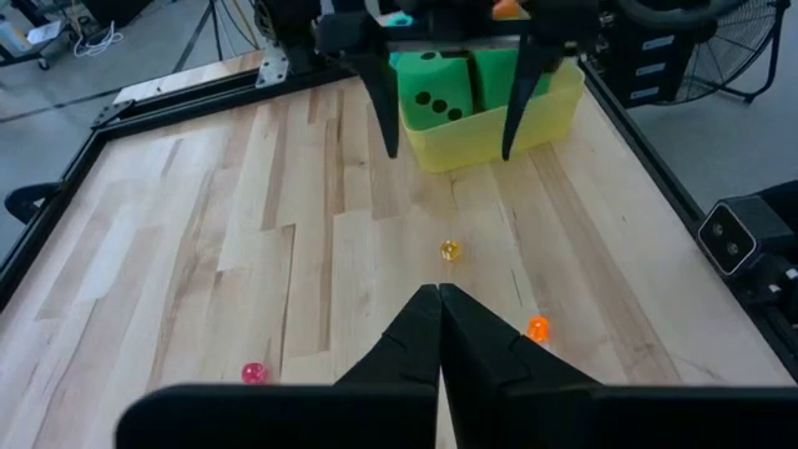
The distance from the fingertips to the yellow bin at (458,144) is 32.8 cm.
